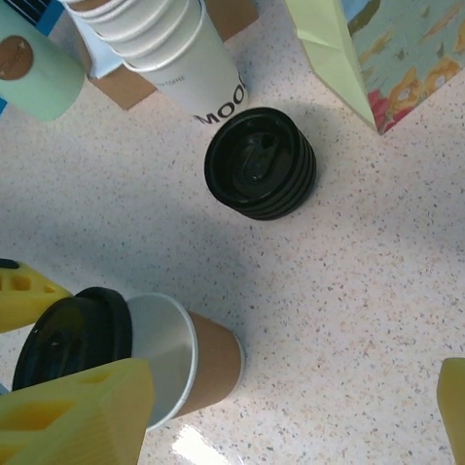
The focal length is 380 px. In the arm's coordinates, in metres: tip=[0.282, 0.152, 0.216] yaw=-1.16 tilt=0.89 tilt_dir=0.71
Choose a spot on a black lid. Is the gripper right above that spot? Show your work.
Black lid: pixel (83, 334)
Spot straight below the gripper: (393, 383)
Error right in the image ≈ -0.141 m
Error up in the image ≈ 0.024 m
Image right, in the arm's axes = (cos(yaw), sin(yaw)) = (cos(-1.16), sin(-1.16)) = (0.399, -0.917)
Image up, in the arm's axes = (-sin(yaw), cos(yaw)) = (0.917, 0.399)
Move = error right × image right + error up × image up = -0.141 × (0.399, -0.917) + 0.024 × (0.917, 0.399) = (-0.034, 0.139) m
New position = tip + move = (0.282, 0.152) + (-0.034, 0.139) = (0.248, 0.291) m
Distance to move = √((-0.034)² + 0.139²) = 0.143 m
Lined up (within 0.02 m)? 0.143 ≥ 0.02, so no
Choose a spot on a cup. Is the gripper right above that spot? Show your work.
Cup: pixel (195, 357)
Spot straight below the gripper: (393, 383)
Error right in the image ≈ -0.106 m
Error up in the image ≈ 0.015 m
Image right, in the arm's axes = (cos(yaw), sin(yaw)) = (cos(-1.16), sin(-1.16)) = (0.399, -0.917)
Image up, in the arm's axes = (-sin(yaw), cos(yaw)) = (0.917, 0.399)
Move = error right × image right + error up × image up = -0.106 × (0.399, -0.917) + 0.015 × (0.917, 0.399) = (-0.029, 0.103) m
New position = tip + move = (0.282, 0.152) + (-0.029, 0.103) = (0.253, 0.255) m
Distance to move = √((-0.029)² + 0.103²) = 0.107 m
Lined up (within 0.02 m)? 0.107 ≥ 0.02, so no
